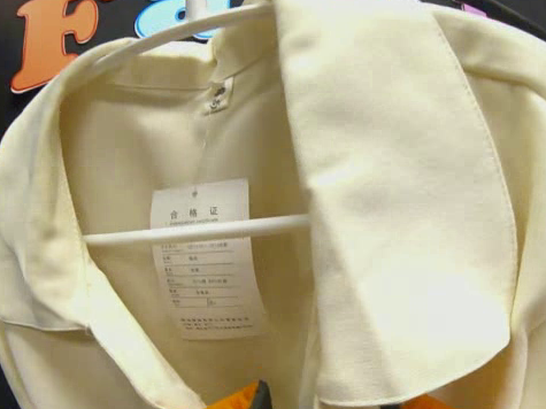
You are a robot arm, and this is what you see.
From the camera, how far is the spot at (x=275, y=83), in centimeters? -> 14 cm or so.
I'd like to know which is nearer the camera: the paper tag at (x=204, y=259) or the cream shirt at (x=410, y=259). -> Closer: the cream shirt
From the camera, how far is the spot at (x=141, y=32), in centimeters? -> 71 cm or so.
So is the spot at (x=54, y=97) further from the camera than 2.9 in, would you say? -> Yes.
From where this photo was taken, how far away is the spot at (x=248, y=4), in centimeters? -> The spot at (x=248, y=4) sits about 12 cm away.
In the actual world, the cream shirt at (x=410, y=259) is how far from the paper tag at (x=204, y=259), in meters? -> Just about 0.09 m.
